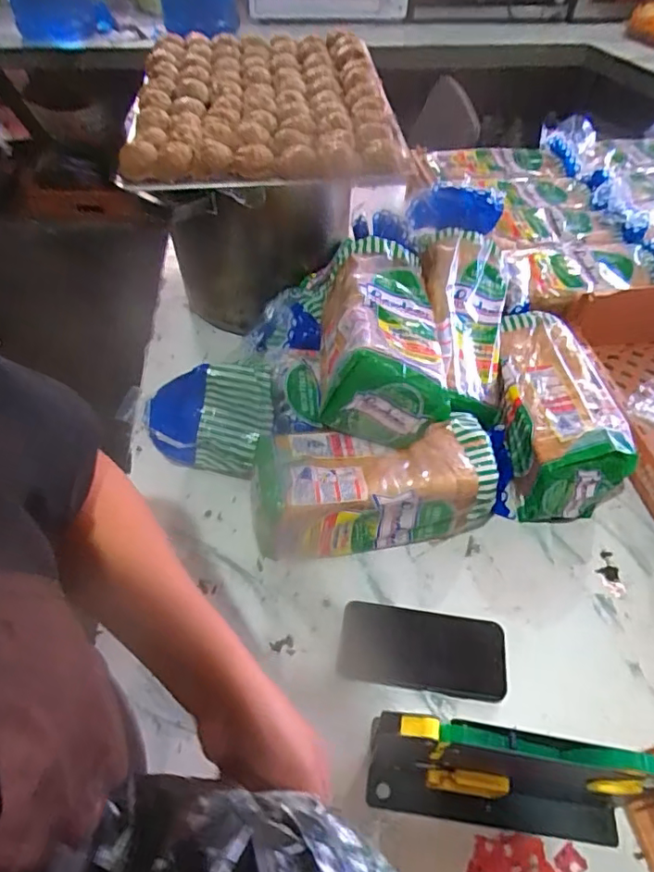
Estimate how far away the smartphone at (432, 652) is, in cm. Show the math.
Opposite edges: (339, 639), (505, 666)
Actual size across the line of sight ~ 17.4 cm
Size in pixels = sqrt((505 - 339)**2 + (666 - 639)**2) = 168 px
Focal length ~ 550 px
Depth = focal length * actual size / size in pixels = 550 * 17.4 / 168 = 57.0 cm
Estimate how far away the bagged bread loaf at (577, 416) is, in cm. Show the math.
Opposite edges: (546, 312), (576, 520)
Actual size across the line of sight ~ 27.1 cm
Size in pixels = sqrt((576 - 546)**2 + (520 - 312)**2) = 210 px
Depth = focal length * actual size / size in pixels = 550 * 27.1 / 210 = 71.0 cm
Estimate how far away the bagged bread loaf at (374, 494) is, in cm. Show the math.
Opposite edges: (251, 503), (498, 473)
Actual size across the line of sight ~ 28.7 cm
Size in pixels = sqrt((498 - 251)**2 + (503 - 473)**2) = 249 px
Depth = focal length * actual size / size in pixels = 550 * 28.7 / 249 = 63.4 cm
